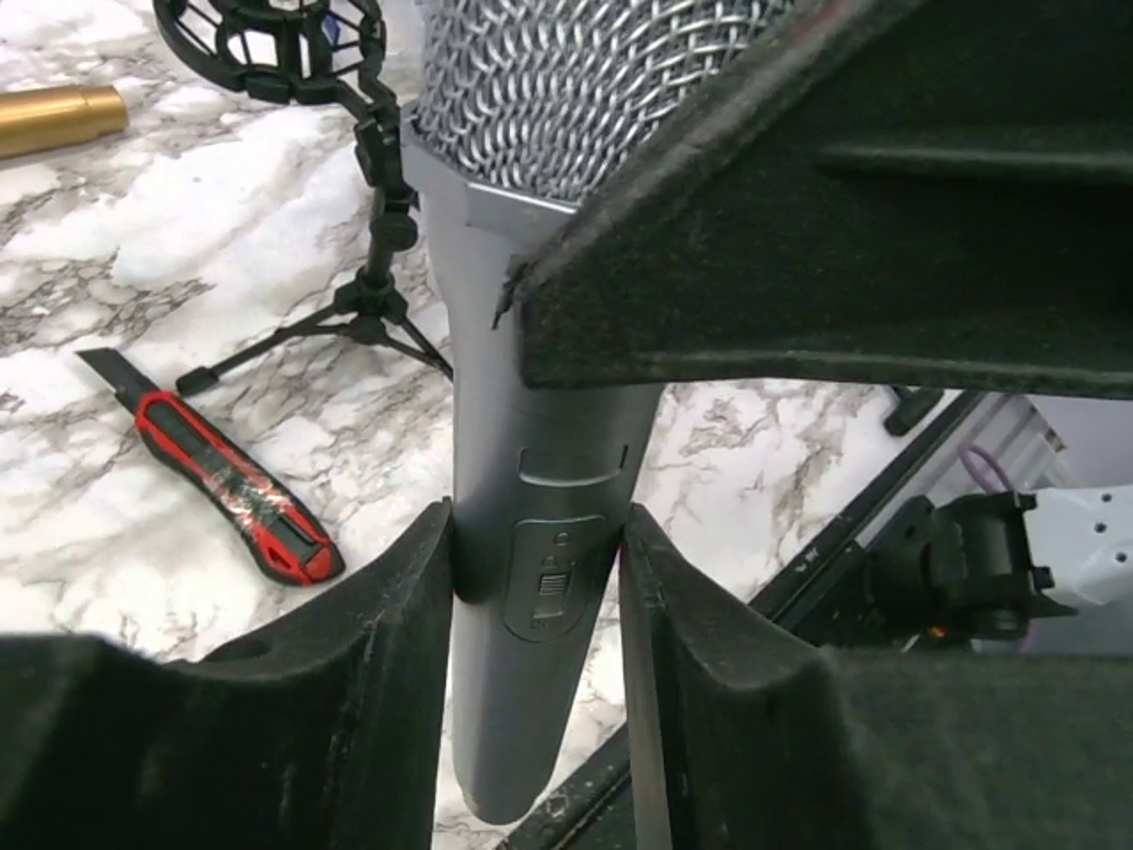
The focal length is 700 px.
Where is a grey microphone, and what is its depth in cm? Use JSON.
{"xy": [540, 89], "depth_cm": 6.8}
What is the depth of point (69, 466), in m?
0.373
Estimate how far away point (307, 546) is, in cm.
38.8
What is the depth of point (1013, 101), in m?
0.065
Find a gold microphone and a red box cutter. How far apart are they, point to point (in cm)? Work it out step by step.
Gold microphone: at (41, 119), depth ≈ 41.1 cm
Red box cutter: at (292, 549), depth ≈ 38.4 cm
Offset in the image plane ≈ 30.0 cm
Depth offset = 41.1 − 38.4 = 2.7 cm
Distance = √(offset in the image plane² + depth offset²) = √(30.0² + 2.7²) = 30.1 cm
